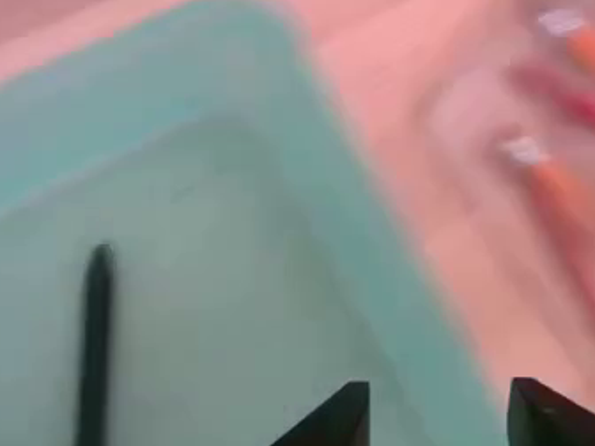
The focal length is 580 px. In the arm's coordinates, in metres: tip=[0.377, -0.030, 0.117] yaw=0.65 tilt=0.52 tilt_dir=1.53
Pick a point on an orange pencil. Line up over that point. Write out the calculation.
Orange pencil: pixel (594, 52)
Where the gripper would land: (295, 366)
Error right in the picture ≈ 0.138 m
Error up in the picture ≈ 0.143 m
Picture right, in the arm's axes = (cos(yaw), sin(yaw)) = (cos(0.65), sin(0.65)) = (0.796, 0.605)
Picture up, in the arm's axes = (-sin(yaw), cos(yaw)) = (-0.605, 0.796)
Move = error right × picture right + error up × picture up = 0.138 × (0.796, 0.605) + 0.143 × (-0.605, 0.796) = (0.023, 0.197) m
Goal = tip + move = (0.377, -0.030) + (0.023, 0.197) = (0.400, 0.167) m
Length of the move = √(0.023² + 0.197²) = 0.198 m
Lined up to begin with (within 0.02 m)? 0.198 ≥ 0.02, so no
